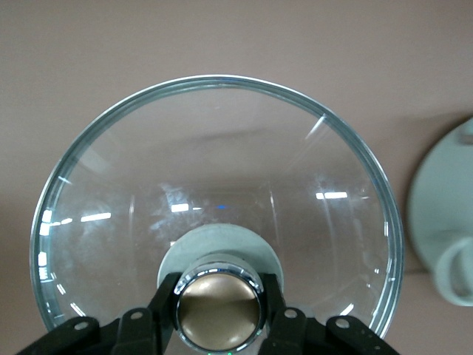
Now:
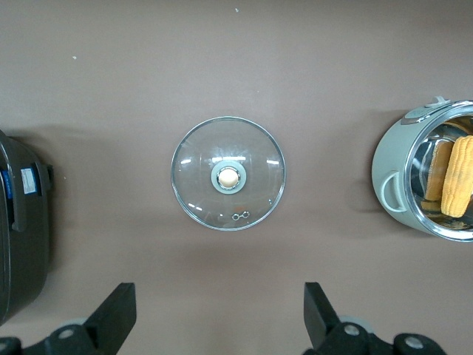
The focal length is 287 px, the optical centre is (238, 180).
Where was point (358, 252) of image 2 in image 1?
[392, 334]
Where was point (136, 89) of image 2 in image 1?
[26, 124]
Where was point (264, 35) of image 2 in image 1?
[215, 16]
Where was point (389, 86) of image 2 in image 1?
[424, 78]
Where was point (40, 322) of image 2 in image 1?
out of view
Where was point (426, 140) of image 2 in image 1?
out of view
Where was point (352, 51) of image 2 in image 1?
[360, 28]
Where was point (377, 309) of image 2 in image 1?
out of view
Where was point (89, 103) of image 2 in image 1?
out of view
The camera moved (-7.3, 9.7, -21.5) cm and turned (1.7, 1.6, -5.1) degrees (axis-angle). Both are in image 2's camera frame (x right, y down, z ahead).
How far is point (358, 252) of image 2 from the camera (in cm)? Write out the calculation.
Same point in image 1: (392, 334)
Lens distortion: small
With the camera's turn undone = (392, 334) rotated by (-1.7, -1.6, 5.1) degrees = (370, 356)
Shift in y = 356 - 252 = 104 px
Pixels from centre = 356 - 180 = 176 px
Depth = (focal length * move down - pixels from centre * move ahead) / shift = (287 * 9.7 - 176 * (-21.5)) / 104 = (2783.9 - (-3784)) / 104 = 6567.9 / 104 = 63.2 cm
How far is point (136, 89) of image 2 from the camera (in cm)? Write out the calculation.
Same point in image 1: (26, 124)
Lens distortion: small
With the camera's turn undone = (26, 124) rotated by (-1.7, -1.6, 5.1) degrees = (20, 112)
Shift in x = 20 - 136 = -116 px
Pixels from centre = 20 - 238 = -218 px
Depth = (focal length * move right - pixels from centre * move ahead) / shift = (287 * (-7.3) - (-218) * (-21.5)) / (-116) = (-2095.1 - 4687) / (-116) = -6782.1 / (-116) = 58.5 cm
